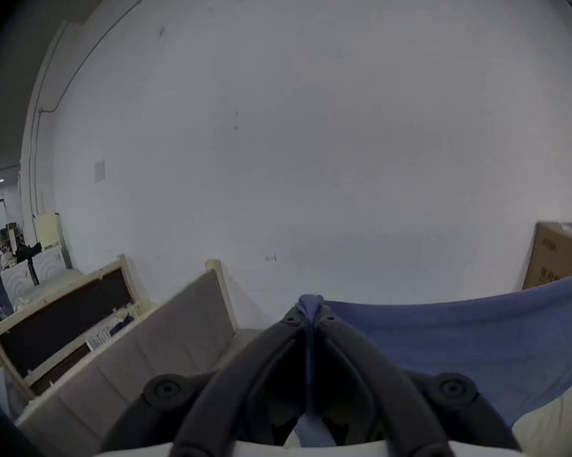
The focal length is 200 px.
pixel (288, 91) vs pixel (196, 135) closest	pixel (288, 91)
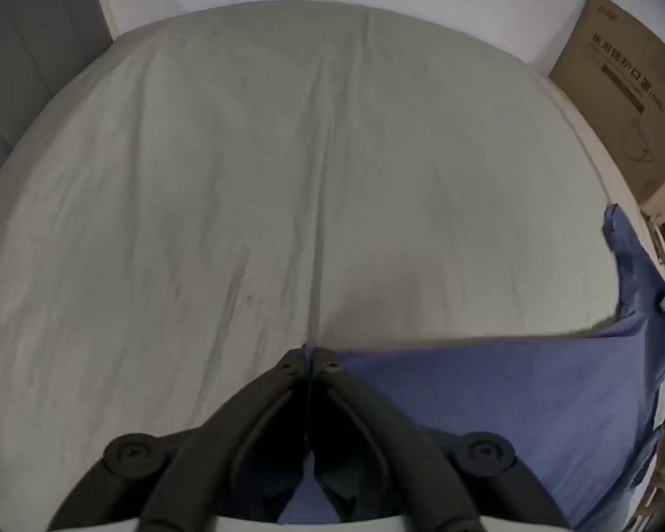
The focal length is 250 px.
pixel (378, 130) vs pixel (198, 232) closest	pixel (198, 232)
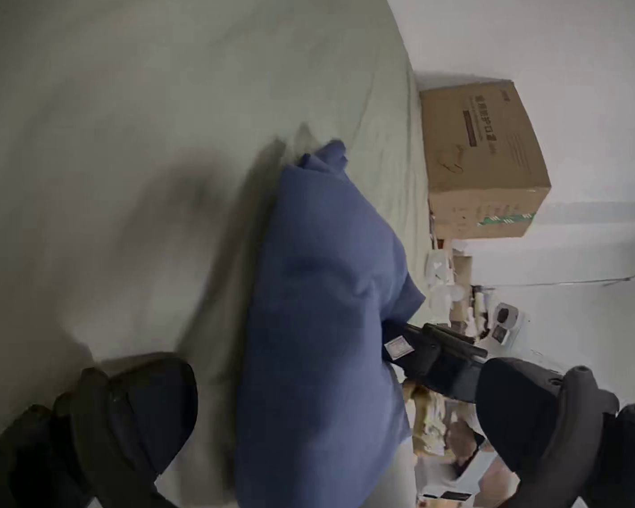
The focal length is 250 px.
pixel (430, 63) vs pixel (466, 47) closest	pixel (466, 47)
